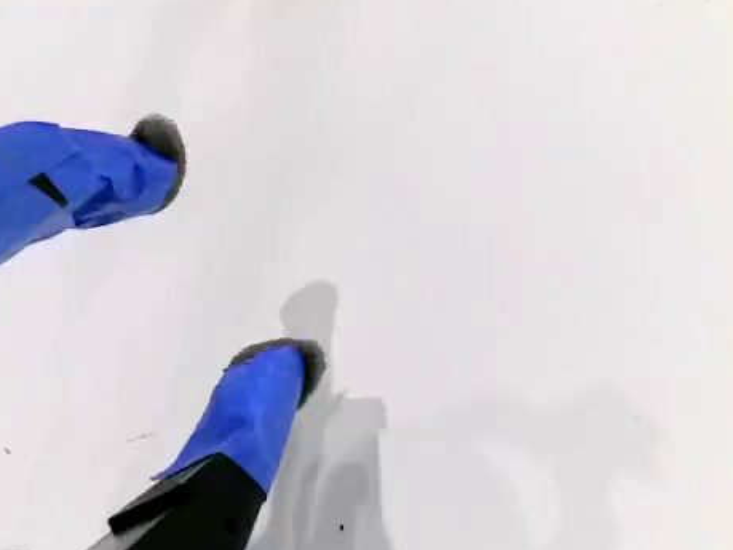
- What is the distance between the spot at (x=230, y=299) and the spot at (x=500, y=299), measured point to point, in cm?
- Best guess: 8.4 centimetres.
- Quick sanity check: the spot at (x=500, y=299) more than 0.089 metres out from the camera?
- yes
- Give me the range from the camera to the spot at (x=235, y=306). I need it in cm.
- Close to 20.1 centimetres.
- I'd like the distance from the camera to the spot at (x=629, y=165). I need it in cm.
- Around 14.0 centimetres.
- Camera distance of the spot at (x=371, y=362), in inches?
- Maybe 6.6 inches.
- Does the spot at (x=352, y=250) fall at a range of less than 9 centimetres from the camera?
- no
